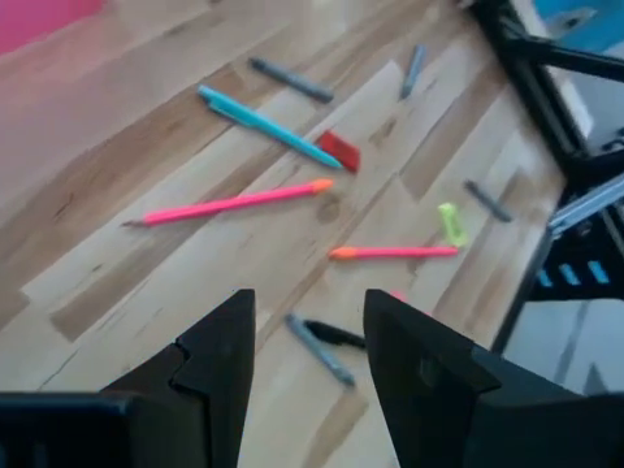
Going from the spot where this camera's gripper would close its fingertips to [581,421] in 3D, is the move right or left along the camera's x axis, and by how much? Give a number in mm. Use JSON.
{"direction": "right", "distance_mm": 26}

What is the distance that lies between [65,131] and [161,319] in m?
0.140

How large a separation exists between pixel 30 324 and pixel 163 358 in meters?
0.222

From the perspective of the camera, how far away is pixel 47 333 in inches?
9.39

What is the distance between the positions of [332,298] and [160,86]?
0.221 metres

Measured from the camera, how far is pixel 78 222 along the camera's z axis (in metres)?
0.259

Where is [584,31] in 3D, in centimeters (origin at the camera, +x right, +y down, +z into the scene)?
(125.1, -93.4, 204.0)

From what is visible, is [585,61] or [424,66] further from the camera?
[585,61]

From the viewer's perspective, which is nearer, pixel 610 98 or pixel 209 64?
pixel 209 64

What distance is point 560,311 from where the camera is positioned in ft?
7.679

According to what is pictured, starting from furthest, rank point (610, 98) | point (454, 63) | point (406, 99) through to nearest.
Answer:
point (610, 98) > point (454, 63) > point (406, 99)

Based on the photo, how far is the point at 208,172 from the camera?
32.0 cm

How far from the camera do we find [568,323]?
7.755 feet

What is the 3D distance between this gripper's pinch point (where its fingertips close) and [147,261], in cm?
20.6

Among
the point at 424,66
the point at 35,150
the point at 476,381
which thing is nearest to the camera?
the point at 476,381

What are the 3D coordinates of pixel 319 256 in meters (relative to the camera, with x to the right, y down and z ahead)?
(0.005, 0.020, 0.369)

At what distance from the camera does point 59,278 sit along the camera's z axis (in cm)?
24.7

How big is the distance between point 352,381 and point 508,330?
24.9cm

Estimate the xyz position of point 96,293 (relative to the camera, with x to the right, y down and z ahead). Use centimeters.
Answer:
(-13.8, 3.8, 25.9)

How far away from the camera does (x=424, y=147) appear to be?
18.96 inches

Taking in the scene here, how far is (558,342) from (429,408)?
2.584 metres

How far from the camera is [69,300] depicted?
0.815ft

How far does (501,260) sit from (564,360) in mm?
2153

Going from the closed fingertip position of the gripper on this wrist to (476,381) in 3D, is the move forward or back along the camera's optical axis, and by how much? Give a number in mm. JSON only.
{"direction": "back", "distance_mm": 45}

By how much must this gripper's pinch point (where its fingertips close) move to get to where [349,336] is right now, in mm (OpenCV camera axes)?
(30, 68, 256)

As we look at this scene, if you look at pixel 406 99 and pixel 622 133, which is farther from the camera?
pixel 622 133

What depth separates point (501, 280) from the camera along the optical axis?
0.525m
